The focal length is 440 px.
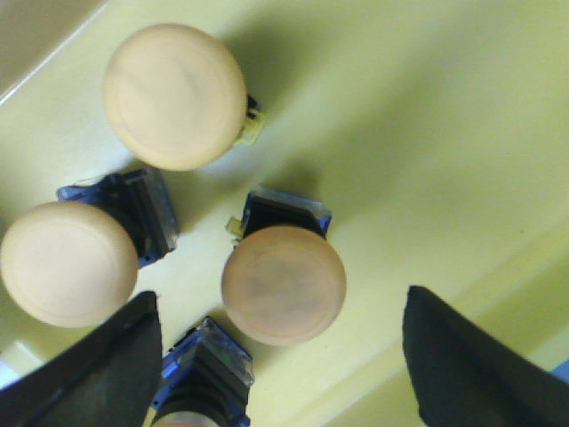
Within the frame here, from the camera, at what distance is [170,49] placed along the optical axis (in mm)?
117

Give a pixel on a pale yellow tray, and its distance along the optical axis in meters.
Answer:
(427, 116), 0.197 meters

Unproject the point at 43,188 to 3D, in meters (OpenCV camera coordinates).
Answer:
(-0.107, -0.007, 0.198)

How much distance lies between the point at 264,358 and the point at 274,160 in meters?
0.098

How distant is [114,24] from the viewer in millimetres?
184

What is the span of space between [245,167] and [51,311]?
3.91 inches

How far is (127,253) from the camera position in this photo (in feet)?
0.420

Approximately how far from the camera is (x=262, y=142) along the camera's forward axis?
198 millimetres

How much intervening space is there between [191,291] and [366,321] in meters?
0.087

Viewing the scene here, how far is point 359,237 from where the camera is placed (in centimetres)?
20.8

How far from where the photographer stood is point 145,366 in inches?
3.94

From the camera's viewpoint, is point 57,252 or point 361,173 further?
point 361,173

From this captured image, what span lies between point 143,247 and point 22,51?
0.094 m

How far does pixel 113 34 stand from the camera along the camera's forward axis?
18.5cm

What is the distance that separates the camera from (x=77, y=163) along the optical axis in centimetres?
19.6

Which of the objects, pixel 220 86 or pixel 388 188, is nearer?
pixel 220 86

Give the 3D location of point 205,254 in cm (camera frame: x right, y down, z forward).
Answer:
(-3.6, 2.4, 20.7)

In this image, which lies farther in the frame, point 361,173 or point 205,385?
point 361,173
